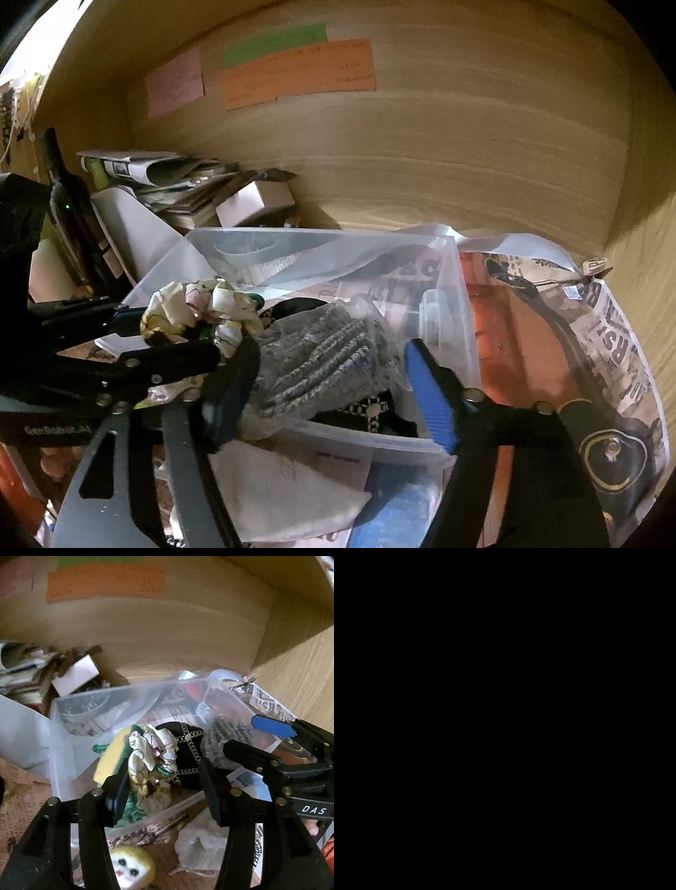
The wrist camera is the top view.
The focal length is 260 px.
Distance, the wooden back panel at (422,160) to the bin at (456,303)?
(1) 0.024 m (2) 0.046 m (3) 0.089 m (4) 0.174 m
4
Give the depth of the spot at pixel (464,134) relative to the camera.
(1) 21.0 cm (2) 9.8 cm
1
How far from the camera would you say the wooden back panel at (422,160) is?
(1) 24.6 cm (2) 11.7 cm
1
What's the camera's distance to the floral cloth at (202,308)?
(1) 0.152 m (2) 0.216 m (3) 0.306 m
1
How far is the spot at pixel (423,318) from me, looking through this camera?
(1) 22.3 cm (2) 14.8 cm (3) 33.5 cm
1
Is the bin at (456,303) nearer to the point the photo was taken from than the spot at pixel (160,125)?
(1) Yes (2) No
1
